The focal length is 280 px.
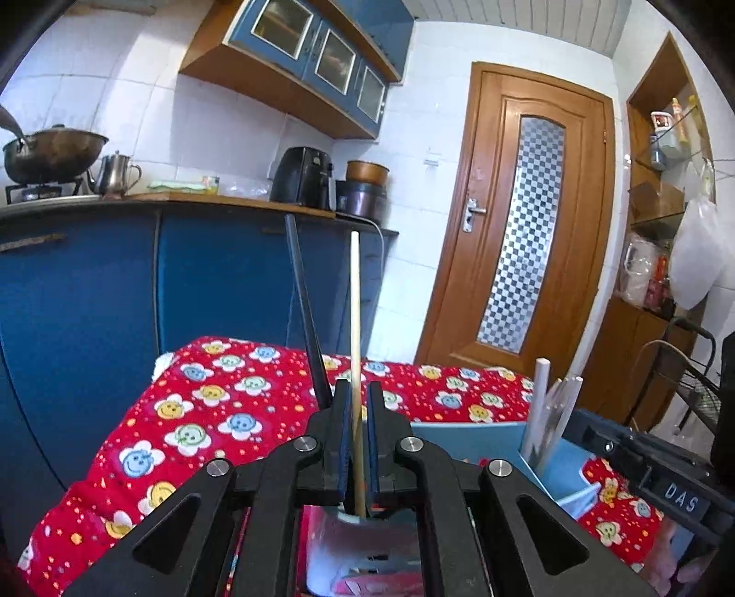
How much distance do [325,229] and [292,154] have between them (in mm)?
421

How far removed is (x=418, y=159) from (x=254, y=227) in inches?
43.46

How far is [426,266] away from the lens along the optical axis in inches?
58.06

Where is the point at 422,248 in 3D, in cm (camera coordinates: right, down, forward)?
(32.9, -35.5, 146.5)

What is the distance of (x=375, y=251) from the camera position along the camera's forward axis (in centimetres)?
136.8

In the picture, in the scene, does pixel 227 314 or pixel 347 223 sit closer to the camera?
pixel 227 314

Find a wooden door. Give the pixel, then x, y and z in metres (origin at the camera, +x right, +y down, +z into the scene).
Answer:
(519, 239), at (0.798, -0.379, 1.234)

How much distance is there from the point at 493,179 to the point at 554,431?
1.437 metres

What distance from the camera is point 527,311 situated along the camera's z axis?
4.211 feet

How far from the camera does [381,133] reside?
141.3 centimetres

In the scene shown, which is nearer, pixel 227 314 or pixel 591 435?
pixel 591 435

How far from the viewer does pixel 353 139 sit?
1.490 m

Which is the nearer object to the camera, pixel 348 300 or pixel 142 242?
pixel 142 242

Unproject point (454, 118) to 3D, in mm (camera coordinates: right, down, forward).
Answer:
(510, -1071, 1219)

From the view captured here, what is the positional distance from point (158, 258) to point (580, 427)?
0.658 metres

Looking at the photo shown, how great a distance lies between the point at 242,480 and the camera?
0.065m

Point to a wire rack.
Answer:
(689, 395)

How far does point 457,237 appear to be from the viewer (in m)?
1.368

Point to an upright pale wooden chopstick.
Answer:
[355, 322]

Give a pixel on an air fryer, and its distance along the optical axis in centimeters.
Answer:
(301, 177), 102.8 centimeters

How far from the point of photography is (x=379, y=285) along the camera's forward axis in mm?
1569

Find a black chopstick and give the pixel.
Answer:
(306, 317)
